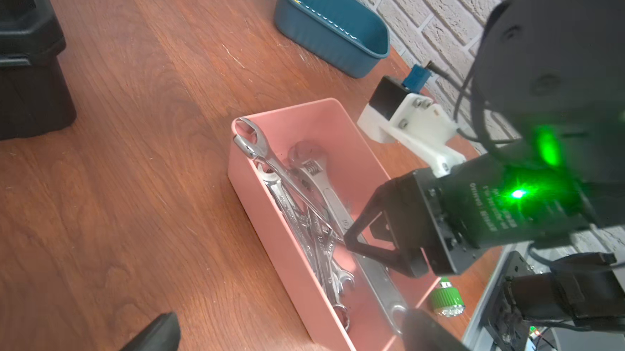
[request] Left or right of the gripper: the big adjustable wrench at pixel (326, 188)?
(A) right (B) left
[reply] (A)
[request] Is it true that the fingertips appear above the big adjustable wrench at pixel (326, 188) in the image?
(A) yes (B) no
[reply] (B)
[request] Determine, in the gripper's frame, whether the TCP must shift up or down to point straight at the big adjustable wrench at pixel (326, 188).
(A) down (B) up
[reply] (A)
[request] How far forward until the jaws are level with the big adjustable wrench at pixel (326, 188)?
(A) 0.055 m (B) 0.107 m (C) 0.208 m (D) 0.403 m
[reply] (C)
